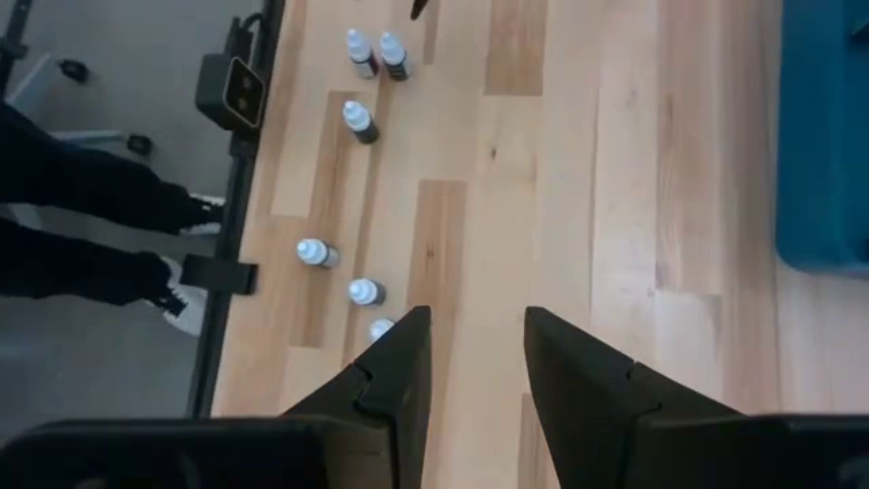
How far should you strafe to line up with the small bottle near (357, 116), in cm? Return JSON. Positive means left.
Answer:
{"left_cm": 6.9}
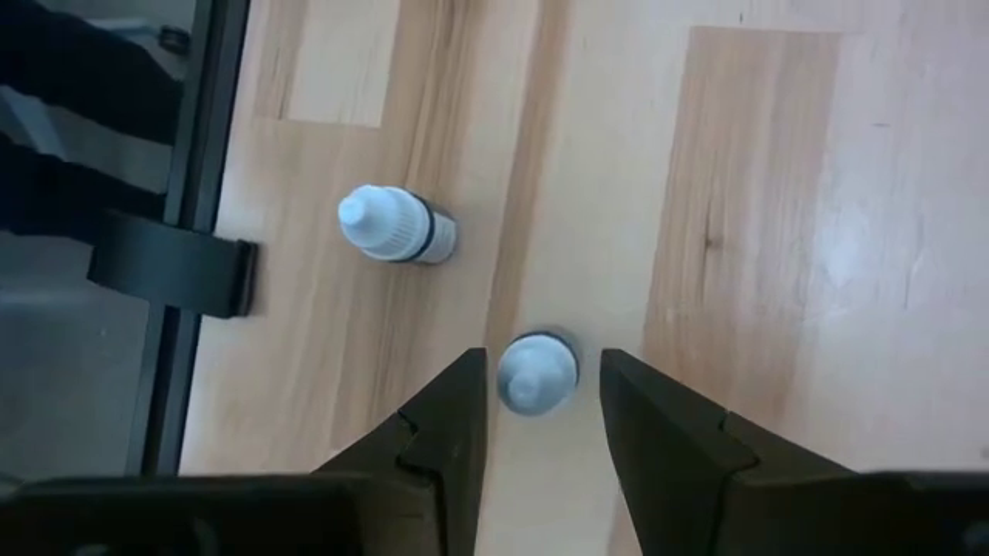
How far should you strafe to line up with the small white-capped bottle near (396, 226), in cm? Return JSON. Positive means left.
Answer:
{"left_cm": 3.3}
